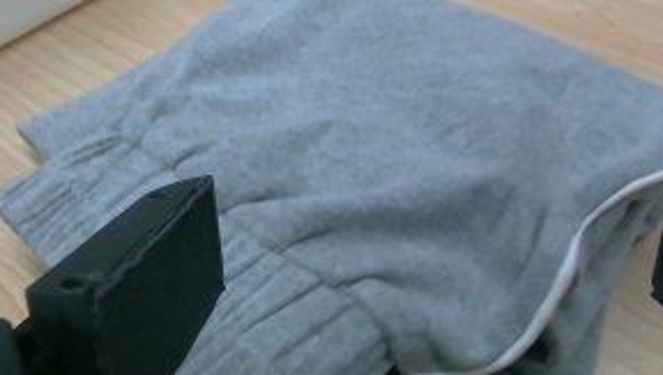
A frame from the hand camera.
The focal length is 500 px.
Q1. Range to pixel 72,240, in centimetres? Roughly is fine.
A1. 16 centimetres

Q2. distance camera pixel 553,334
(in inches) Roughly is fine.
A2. 5 inches

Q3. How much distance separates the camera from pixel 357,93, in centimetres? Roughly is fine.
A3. 19 centimetres

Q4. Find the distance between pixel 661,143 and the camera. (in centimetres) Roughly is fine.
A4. 14 centimetres

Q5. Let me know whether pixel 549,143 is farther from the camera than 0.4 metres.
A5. no

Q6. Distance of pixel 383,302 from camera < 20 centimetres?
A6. yes

